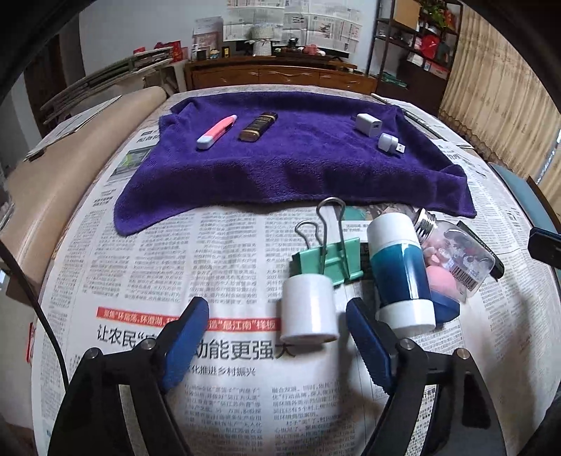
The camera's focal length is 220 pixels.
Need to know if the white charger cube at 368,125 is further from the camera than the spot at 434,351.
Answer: Yes
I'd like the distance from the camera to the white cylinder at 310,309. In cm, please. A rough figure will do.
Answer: 10
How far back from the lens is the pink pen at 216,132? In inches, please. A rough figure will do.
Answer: 9
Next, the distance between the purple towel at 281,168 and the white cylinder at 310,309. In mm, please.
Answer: 100
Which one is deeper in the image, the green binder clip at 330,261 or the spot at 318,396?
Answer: green binder clip at 330,261
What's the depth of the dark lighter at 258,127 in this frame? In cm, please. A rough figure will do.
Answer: 23
